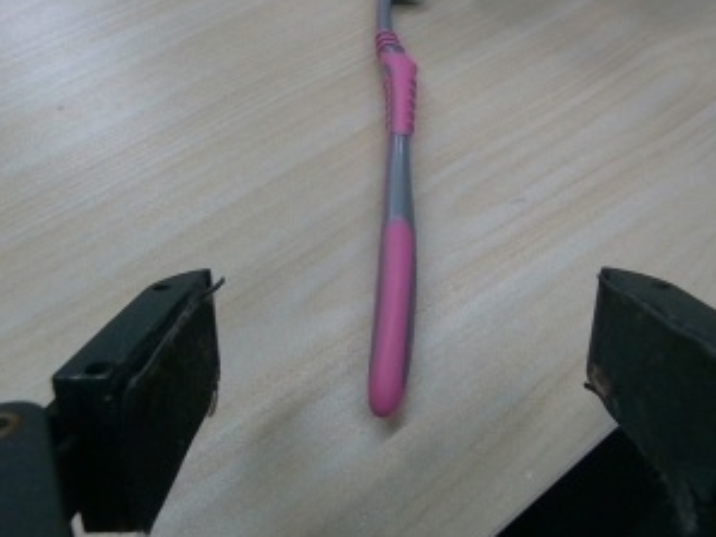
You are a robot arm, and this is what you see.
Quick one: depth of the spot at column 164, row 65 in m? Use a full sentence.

By my estimate, the spot at column 164, row 65 is 0.186m from the camera.

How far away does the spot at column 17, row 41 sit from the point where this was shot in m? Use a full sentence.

The distance between the lens and the spot at column 17, row 41 is 0.197m.

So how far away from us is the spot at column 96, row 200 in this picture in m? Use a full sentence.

The depth of the spot at column 96, row 200 is 0.153m.

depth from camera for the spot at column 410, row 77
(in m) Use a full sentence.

The spot at column 410, row 77 lies at roughly 0.165m from the camera.

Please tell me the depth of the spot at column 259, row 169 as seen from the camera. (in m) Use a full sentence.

Along the camera's viewing axis, the spot at column 259, row 169 is 0.156m out.

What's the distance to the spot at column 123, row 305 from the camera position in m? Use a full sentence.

The estimated depth of the spot at column 123, row 305 from the camera is 0.132m.

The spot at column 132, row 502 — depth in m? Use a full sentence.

The spot at column 132, row 502 has a depth from the camera of 0.066m.

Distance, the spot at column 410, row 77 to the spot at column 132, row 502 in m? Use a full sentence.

Measured point to point, the spot at column 410, row 77 and the spot at column 132, row 502 are 0.142m apart.

